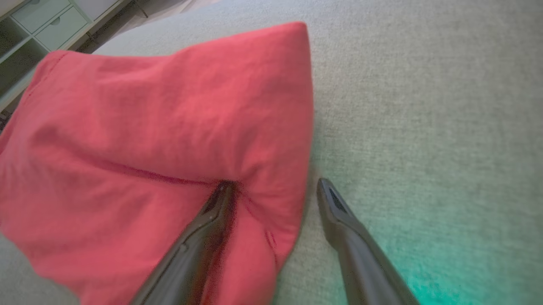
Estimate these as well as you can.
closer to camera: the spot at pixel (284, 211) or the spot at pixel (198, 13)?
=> Pretty sure it's the spot at pixel (284, 211).
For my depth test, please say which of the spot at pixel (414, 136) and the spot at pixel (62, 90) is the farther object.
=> The spot at pixel (62, 90) is the more distant one.
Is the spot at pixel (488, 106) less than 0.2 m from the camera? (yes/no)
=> Yes
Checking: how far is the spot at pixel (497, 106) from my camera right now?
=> Close to 0.086 m.
